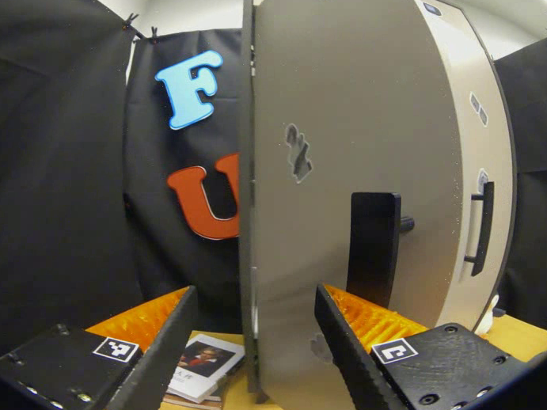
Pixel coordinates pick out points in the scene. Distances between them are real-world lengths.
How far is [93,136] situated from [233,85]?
1.768ft

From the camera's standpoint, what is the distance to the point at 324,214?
22.4 centimetres

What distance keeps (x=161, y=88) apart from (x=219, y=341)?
1027 mm

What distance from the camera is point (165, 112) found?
83.7cm

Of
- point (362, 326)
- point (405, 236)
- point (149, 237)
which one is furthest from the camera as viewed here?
point (149, 237)

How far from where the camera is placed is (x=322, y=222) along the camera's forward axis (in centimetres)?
22.7

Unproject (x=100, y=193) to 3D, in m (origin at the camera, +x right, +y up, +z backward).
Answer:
(-0.568, 0.027, -0.707)

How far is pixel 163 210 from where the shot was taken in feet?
2.974

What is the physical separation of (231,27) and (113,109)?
60.1cm

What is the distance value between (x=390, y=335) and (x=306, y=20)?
0.317 meters

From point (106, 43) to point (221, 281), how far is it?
1131 mm

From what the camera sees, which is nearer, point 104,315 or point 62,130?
point 62,130

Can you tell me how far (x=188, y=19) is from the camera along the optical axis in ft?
3.484

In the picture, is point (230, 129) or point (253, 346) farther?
point (230, 129)

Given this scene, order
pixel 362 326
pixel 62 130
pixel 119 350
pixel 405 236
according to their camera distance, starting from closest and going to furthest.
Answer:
pixel 119 350, pixel 362 326, pixel 405 236, pixel 62 130

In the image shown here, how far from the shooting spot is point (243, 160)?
319 mm

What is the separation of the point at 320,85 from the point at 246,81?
133mm

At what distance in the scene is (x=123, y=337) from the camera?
0.076 meters

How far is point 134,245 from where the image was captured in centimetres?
89.5

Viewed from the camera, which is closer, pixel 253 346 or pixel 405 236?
pixel 405 236

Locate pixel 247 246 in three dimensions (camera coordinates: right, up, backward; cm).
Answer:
(-3.4, -6.2, -33.2)

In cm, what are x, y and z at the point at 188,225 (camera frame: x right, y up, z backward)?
(-31.9, -9.2, -93.4)

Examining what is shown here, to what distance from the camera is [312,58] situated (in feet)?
0.705
